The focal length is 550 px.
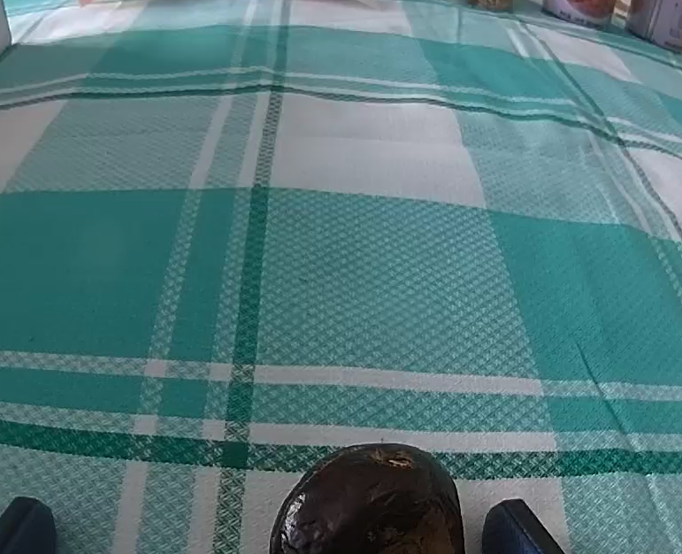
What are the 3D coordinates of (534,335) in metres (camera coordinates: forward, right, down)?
(0.152, 0.057, 0.016)

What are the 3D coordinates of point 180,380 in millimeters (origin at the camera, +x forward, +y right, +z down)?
(130, -40, 26)

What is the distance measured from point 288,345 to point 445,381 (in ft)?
0.14

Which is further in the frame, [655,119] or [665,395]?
[655,119]

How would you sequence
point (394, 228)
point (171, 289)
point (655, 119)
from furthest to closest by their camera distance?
point (655, 119)
point (394, 228)
point (171, 289)

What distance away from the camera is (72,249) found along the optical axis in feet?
0.52

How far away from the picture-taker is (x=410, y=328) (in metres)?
0.15

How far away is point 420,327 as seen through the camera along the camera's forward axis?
15.0 centimetres

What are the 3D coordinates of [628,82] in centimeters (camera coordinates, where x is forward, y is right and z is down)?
(32.4, 20.0, -13.8)

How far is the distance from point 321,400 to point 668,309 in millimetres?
128

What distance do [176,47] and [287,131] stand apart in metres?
0.12

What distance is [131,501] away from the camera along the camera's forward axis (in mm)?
107

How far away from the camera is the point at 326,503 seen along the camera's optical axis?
0.286 ft

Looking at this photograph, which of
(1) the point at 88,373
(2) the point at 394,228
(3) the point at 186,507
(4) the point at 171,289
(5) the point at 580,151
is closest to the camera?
(3) the point at 186,507

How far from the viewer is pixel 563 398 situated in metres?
0.14

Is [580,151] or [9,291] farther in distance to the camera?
[580,151]

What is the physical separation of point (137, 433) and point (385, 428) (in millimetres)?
59

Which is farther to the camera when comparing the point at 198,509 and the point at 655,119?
the point at 655,119

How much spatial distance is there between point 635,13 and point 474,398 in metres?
0.48

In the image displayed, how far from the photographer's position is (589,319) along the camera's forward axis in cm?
15.9

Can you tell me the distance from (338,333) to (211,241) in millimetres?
52

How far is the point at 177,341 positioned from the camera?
139 mm

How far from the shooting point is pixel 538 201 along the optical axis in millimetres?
200
